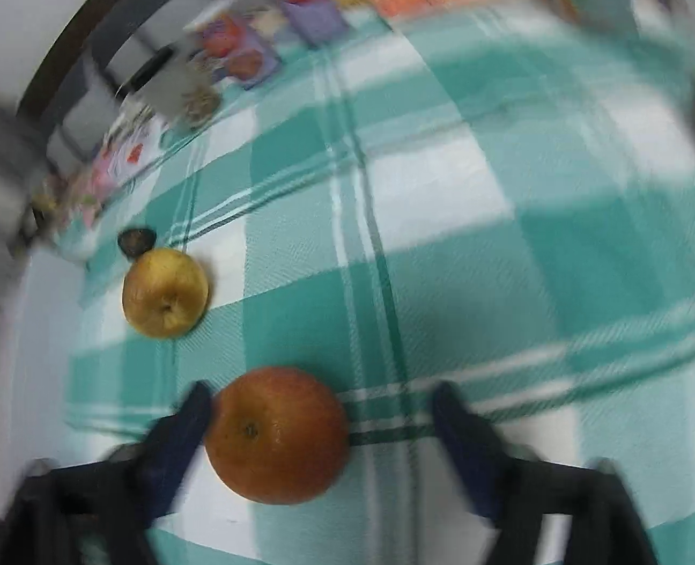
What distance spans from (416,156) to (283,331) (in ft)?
0.476

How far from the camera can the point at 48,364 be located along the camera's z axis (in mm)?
281

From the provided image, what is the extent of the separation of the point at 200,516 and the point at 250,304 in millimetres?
160

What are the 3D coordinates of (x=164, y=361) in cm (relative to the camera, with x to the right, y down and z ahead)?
(-15.1, 6.6, 24.0)

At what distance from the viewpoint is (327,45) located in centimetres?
32.3

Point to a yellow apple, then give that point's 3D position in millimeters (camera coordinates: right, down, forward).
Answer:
(166, 293), at (-119, 7, 194)

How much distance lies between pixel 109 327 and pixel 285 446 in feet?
1.016

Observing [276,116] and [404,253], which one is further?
[276,116]

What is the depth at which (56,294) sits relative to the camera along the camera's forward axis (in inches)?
12.66

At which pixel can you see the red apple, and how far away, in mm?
(278, 435), 121 mm

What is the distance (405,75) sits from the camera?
250 mm

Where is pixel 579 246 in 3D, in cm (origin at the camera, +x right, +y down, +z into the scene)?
(12.4, -2.0, 14.4)

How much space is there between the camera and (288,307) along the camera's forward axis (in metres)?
0.207

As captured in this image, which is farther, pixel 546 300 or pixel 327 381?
pixel 327 381

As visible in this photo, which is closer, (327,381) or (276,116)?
(327,381)

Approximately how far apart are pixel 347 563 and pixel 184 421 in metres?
0.129

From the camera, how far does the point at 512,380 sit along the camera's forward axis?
5.44 inches

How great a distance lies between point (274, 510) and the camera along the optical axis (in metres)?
0.157

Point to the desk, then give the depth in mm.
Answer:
(503,261), 161 mm

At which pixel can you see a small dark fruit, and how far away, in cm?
(135, 241), 28.2 cm

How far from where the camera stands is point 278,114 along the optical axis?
30.5 cm
